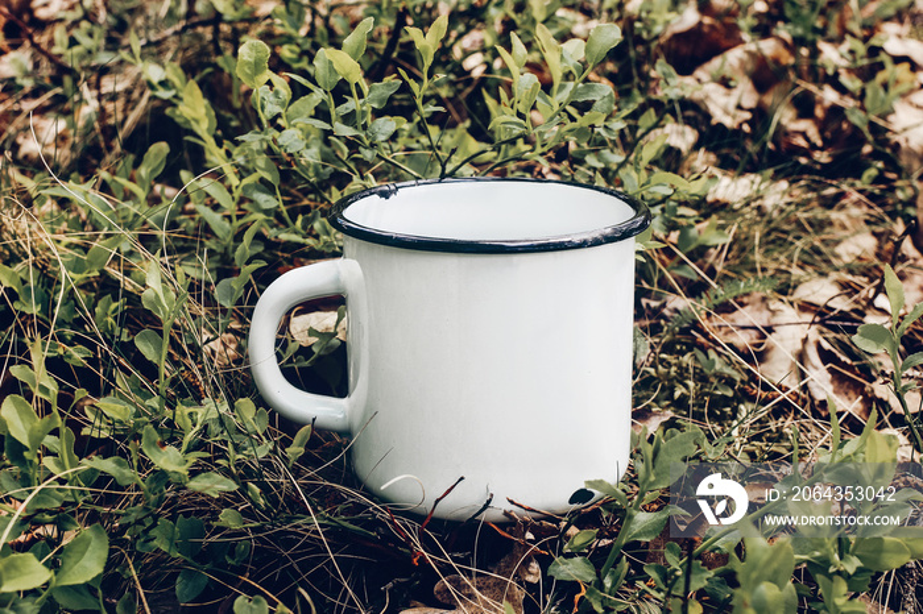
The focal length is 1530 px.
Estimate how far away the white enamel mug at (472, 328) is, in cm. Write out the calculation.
Endpoints: (248, 348), (631, 348)
True span ≈ 9.7 cm
Apparent span = 631 - 248 = 383 px
Depth = focal length × true span / apparent span = 1530 × 9.7 / 383 = 38.7 cm
